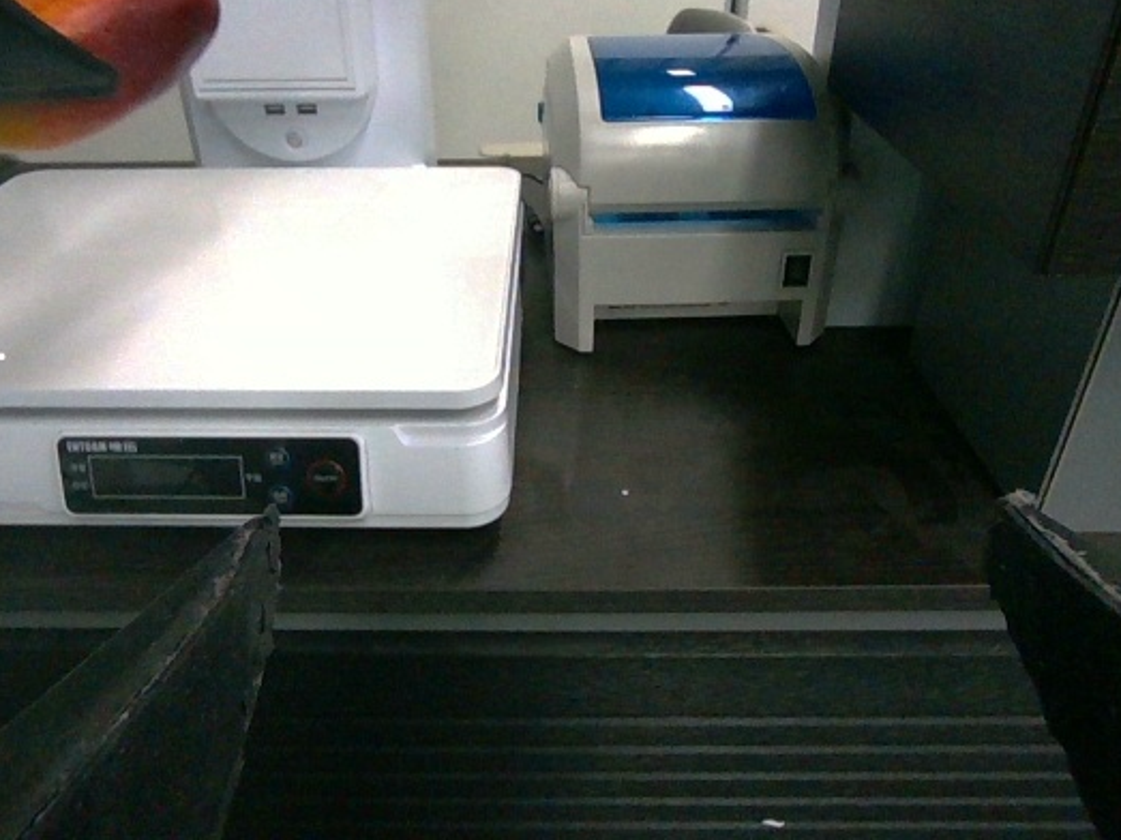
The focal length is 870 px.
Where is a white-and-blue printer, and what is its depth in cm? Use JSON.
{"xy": [691, 142], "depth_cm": 48.9}
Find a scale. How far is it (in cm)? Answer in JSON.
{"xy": [110, 346], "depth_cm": 39.0}
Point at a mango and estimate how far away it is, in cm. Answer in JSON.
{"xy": [138, 9], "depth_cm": 33.3}
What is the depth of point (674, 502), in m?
0.432
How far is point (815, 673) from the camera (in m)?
0.409
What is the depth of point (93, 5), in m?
0.322
